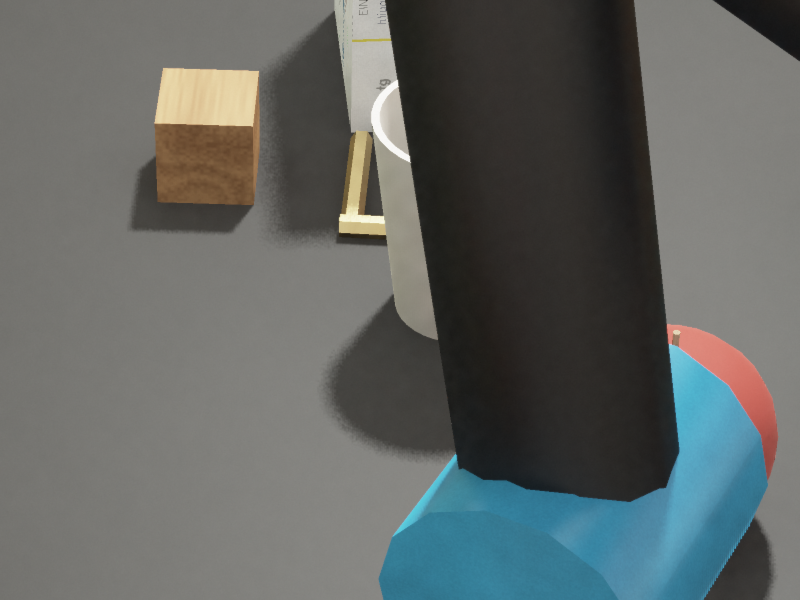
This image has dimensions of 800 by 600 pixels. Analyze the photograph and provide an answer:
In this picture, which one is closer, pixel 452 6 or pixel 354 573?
pixel 452 6

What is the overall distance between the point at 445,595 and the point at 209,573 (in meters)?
0.207

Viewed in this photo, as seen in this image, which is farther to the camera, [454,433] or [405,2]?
[454,433]

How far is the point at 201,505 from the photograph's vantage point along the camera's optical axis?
1004 millimetres

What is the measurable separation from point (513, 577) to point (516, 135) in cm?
13.5

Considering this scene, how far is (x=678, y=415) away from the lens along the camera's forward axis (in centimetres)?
79.8

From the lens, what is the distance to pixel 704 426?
80.1cm

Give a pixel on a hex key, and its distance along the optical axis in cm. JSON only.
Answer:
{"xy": [358, 192], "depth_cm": 113.9}

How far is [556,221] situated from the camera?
716 mm

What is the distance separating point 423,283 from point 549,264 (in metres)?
0.340

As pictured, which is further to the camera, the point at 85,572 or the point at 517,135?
the point at 85,572

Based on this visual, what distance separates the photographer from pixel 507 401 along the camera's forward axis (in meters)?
0.751

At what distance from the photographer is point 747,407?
3.145 ft

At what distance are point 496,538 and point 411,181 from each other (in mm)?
286

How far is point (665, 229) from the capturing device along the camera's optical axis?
113.8cm

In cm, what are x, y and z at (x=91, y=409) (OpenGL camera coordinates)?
(-11.5, -4.1, -104.3)

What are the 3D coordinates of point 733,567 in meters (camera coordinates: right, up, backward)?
(0.117, -0.094, -0.985)

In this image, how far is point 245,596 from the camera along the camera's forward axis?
3.178 feet
